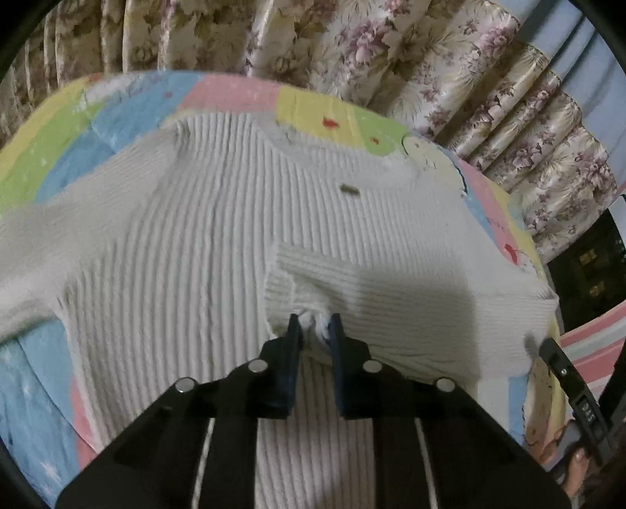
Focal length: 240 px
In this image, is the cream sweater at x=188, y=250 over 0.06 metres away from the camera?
Yes.

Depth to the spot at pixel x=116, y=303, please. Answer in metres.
0.097 metres.

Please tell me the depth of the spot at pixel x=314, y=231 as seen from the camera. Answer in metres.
0.171 metres.

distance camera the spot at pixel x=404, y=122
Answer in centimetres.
52.1 centimetres.

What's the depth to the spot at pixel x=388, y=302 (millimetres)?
164 millimetres.

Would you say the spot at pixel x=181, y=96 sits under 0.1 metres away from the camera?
No.

